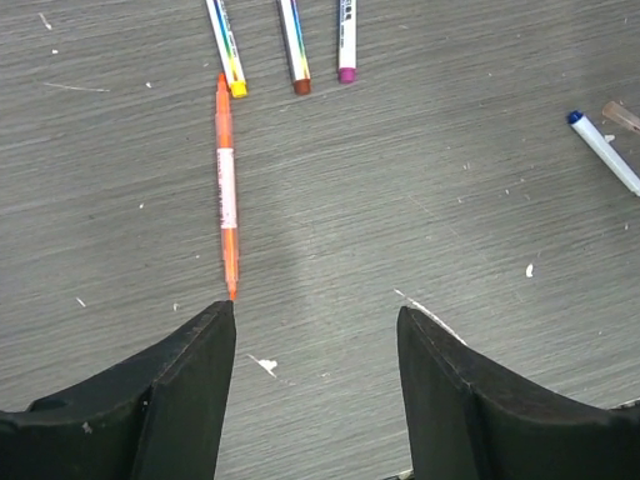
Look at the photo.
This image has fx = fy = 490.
Give the distance from the end effector fingertips to the white pen at [578, 120]. 10.7 inches.
What is the distance that the fingertips are from the purple cap? 7.9 inches.
